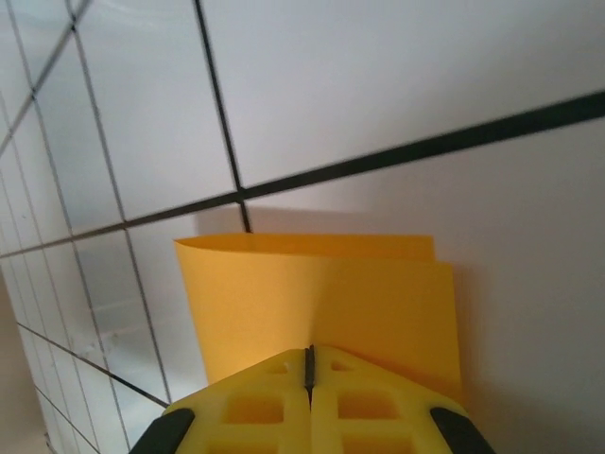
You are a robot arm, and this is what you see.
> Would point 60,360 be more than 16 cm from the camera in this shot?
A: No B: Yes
B
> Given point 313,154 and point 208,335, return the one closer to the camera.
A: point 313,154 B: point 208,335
A
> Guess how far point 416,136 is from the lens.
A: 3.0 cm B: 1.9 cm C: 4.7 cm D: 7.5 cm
D
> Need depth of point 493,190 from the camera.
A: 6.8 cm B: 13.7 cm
A
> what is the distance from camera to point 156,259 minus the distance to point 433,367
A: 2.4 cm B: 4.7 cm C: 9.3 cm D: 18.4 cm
C
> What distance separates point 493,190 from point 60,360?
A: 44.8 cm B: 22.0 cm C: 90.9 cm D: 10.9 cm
A
